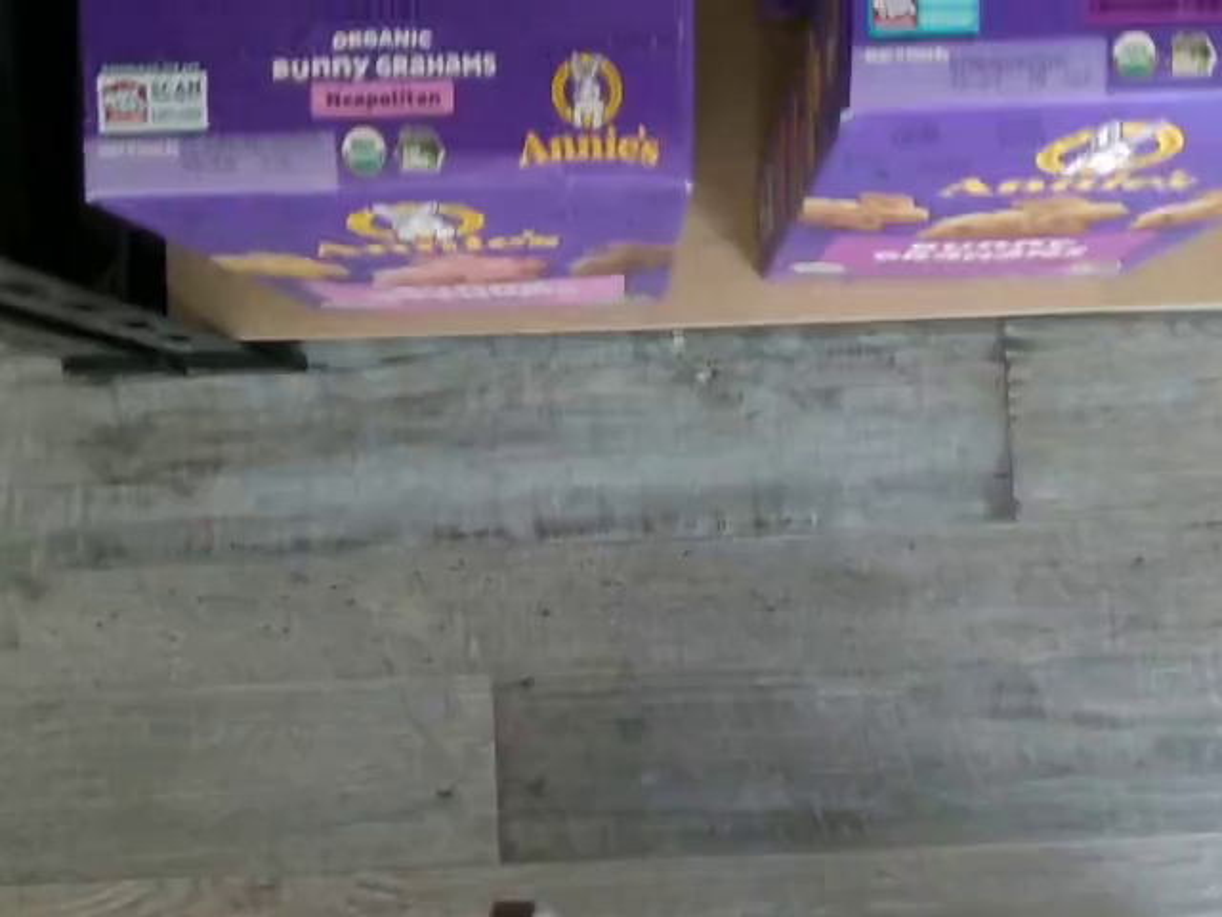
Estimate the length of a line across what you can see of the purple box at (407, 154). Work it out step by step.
Actual span: about 13.4 cm
Endpoints: (86, 154), (692, 154)
Span in the image = 692 - 86 = 606 px
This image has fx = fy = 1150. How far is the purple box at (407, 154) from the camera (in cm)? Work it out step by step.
Distance = focal length * actual span / span in the image = 1150 * 13.4 / 606 = 25.4 cm
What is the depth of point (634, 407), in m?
0.527
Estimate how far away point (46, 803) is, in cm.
52.9
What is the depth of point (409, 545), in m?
0.528
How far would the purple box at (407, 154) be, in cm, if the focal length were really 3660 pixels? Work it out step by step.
Distance = focal length * actual span / span in the image = 3660 * 13.4 / 606 = 80.9 cm
